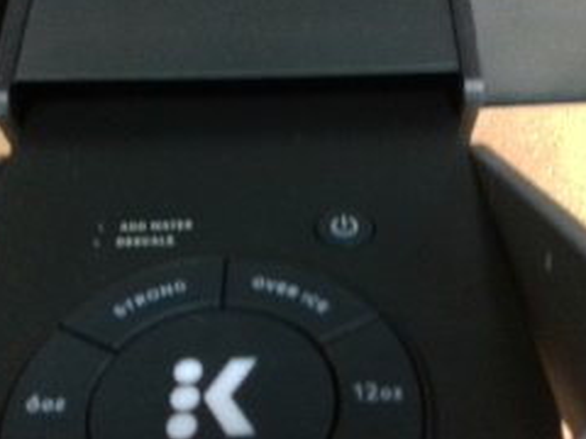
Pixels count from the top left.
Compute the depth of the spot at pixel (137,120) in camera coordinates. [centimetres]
17.4 cm

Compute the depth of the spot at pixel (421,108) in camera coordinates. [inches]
6.9 in

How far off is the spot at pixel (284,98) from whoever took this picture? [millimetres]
179 mm

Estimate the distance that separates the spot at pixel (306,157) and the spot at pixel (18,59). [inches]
3.1 in

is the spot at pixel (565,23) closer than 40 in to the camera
yes

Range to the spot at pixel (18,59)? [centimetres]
18.6 cm

